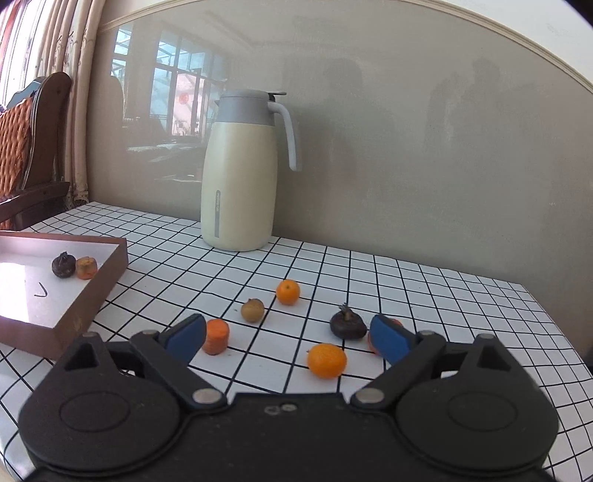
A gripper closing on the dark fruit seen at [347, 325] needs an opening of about 4 centimetres.
